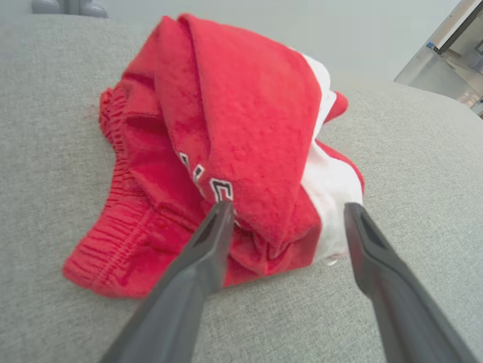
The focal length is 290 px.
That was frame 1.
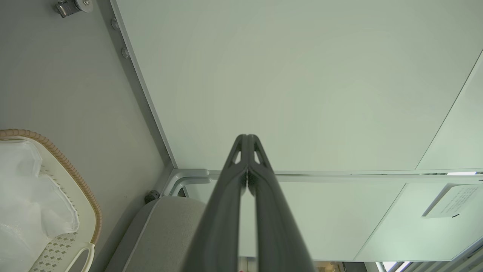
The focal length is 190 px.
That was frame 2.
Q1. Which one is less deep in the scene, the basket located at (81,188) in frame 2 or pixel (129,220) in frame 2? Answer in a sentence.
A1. Of the basket located at (81,188) in frame 2 and pixel (129,220) in frame 2, the shallower in depth is the basket located at (81,188) in frame 2.

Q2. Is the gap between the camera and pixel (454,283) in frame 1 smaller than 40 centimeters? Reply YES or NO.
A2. YES.

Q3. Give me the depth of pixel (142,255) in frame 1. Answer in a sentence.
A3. The depth at pixel (142,255) in frame 1 is 13.5 centimeters.

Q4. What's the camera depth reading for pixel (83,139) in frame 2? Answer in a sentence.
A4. The estimated depth of pixel (83,139) in frame 2 from the camera is 50.9 centimeters.

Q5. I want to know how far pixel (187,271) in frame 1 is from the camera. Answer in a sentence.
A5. Looking through the camera, pixel (187,271) in frame 1 is about 8.1 centimeters away.

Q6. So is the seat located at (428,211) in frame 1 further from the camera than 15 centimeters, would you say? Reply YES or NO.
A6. YES.

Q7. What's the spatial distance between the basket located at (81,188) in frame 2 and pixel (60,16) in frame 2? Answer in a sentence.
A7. The basket located at (81,188) in frame 2 and pixel (60,16) in frame 2 are 43.6 centimeters apart.

